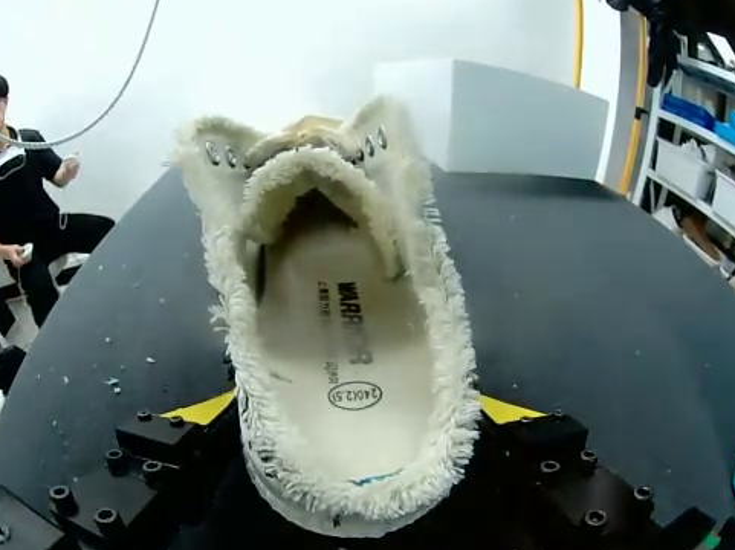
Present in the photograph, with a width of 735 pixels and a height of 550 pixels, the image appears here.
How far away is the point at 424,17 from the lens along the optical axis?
3.747 feet

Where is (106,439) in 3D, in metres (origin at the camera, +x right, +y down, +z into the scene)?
(-0.112, 0.070, 0.091)

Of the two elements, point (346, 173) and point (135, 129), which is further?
point (135, 129)

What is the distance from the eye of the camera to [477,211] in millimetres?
279

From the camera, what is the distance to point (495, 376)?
0.434 feet

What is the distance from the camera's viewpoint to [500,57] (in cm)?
130.2

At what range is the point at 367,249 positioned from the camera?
5.42 inches

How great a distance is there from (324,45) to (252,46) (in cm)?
31.7

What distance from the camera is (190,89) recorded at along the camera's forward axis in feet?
3.677

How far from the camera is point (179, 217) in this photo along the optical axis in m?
0.270

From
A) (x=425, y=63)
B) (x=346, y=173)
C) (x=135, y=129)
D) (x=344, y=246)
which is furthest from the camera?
(x=135, y=129)

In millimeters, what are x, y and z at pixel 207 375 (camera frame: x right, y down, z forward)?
(-72, 45, 127)

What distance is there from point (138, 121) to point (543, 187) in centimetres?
162.7

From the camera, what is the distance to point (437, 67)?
333mm

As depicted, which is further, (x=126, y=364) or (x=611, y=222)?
(x=611, y=222)

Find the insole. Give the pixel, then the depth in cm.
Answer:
(349,335), 11.8 cm

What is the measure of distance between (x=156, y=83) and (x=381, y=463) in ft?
5.408

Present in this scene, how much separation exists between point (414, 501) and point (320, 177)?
0.108 m
